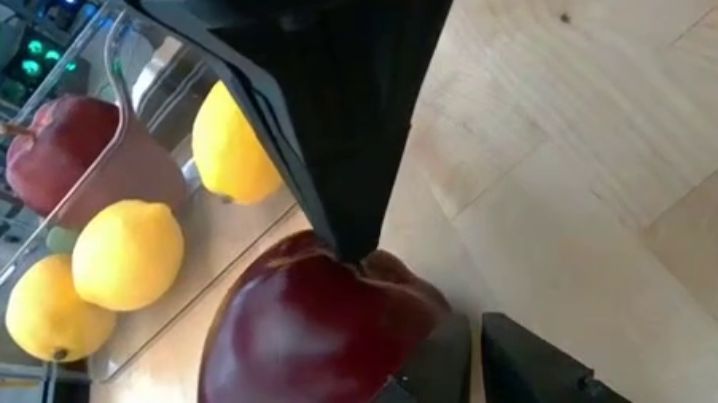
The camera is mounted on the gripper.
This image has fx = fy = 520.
which way to nudge the arm for the dark red apple located at 323,322, left or right
Tell me briefly.
Answer:
I'm going with left.
Approach-axis distance from fingertips to the dark red apple located at 323,322, please. Tell me briefly.
Answer:
Still 2.0 cm.
